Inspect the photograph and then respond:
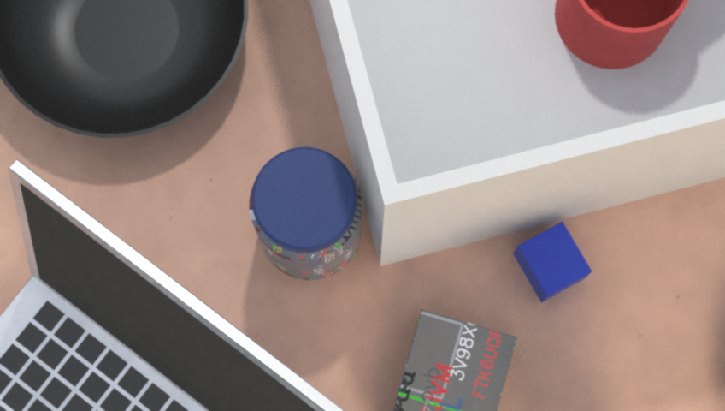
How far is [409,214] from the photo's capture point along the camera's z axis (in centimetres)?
82.8

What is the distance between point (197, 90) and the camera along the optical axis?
3.273ft

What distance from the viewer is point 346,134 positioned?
993mm

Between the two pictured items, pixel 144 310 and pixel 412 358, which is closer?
pixel 144 310

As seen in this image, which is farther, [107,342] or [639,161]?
[107,342]

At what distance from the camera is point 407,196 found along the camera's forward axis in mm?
781

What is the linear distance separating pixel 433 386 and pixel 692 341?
0.191 metres

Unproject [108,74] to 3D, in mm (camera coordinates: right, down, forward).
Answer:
(-186, -96, 1020)

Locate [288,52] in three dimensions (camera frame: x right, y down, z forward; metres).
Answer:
(-0.055, -0.113, 1.028)

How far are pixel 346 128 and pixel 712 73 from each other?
0.903ft

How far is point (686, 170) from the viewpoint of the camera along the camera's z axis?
936 millimetres

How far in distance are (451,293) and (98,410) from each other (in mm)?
260

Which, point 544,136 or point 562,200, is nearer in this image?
point 562,200

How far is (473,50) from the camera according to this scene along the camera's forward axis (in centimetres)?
102.4

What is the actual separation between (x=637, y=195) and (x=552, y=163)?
21.4 centimetres

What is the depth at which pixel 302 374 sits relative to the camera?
0.981 m

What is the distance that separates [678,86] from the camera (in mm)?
1019

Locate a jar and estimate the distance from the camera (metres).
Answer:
(307, 212), 0.883 metres
